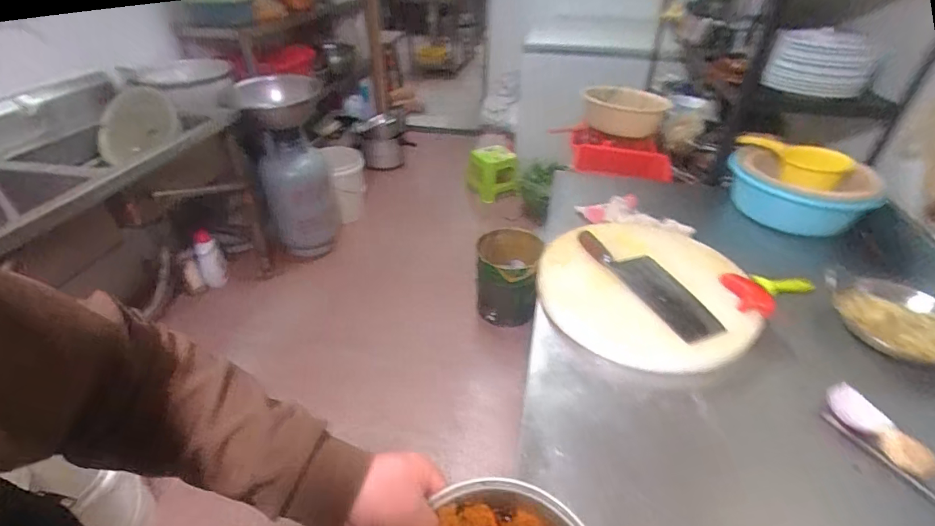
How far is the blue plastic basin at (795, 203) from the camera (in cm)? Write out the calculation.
Edge pixels: (730, 175), (885, 202)
Actual span ≈ 42.3 cm
Span in the image = √((885 - 730)² + (202 - 175)²) = 157 px
Focal length ≈ 460 px
Depth = focal length × actual span / span in the image = 460 × 42.3 / 157 = 123.9 cm
